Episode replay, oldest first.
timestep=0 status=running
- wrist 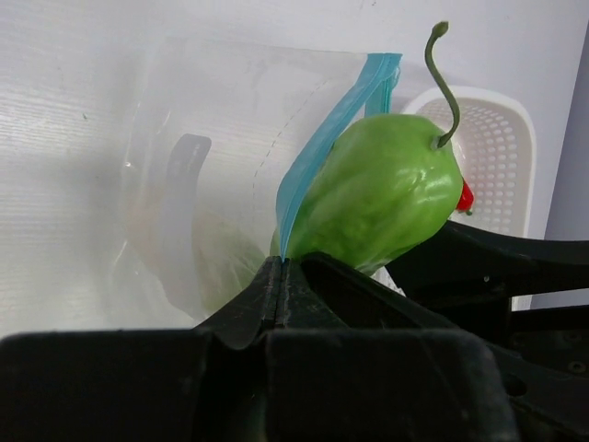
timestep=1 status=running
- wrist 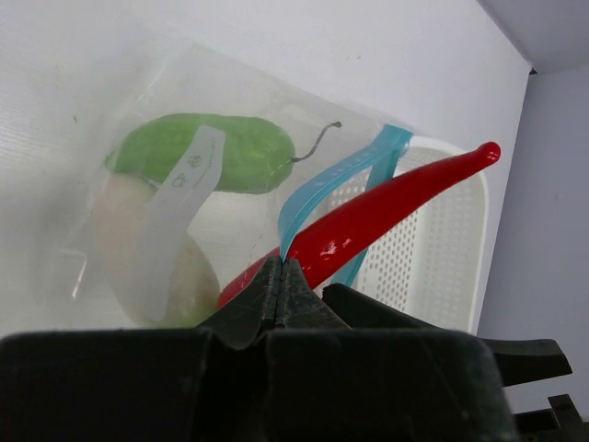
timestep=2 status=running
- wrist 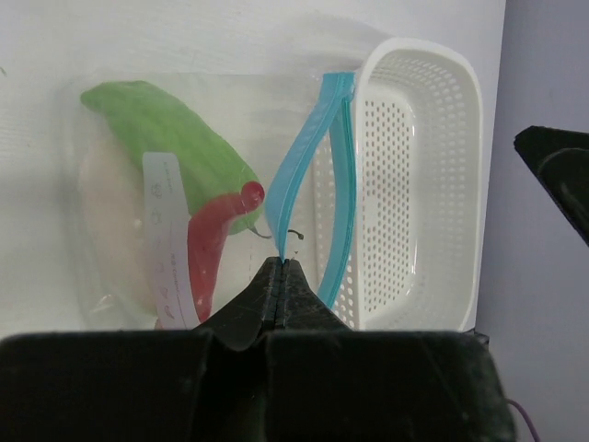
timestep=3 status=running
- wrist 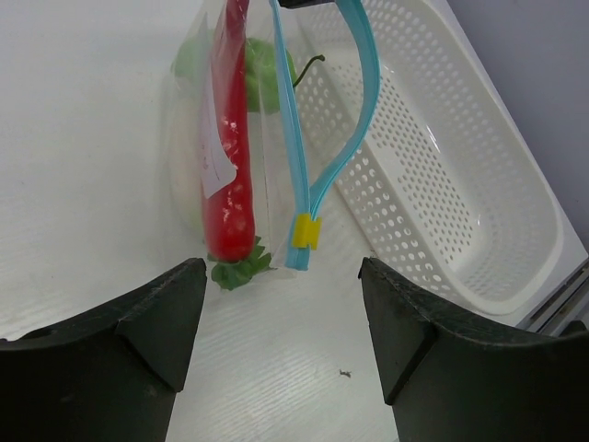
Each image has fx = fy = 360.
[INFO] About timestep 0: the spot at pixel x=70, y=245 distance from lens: 27.4 cm
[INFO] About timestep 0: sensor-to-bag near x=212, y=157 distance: 31.7 cm
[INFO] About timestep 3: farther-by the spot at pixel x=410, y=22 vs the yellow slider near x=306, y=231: 28.9 cm
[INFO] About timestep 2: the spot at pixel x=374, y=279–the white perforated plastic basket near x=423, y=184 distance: 15.2 cm
